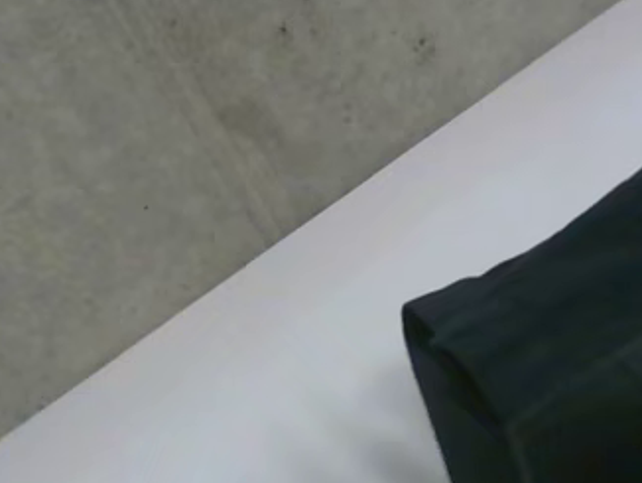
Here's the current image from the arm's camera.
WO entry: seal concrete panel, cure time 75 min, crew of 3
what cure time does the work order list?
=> 75 min
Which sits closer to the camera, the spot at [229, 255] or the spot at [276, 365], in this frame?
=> the spot at [276, 365]
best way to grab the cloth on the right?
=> pinch a fold gently
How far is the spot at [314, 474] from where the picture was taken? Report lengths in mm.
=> 350 mm
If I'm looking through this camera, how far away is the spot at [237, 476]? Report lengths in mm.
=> 383 mm
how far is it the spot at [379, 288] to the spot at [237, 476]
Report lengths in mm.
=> 141 mm
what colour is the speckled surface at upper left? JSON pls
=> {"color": "grey"}
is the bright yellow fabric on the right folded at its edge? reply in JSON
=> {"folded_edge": true, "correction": "the fabric is very dark, blackish green, not bright yellow"}
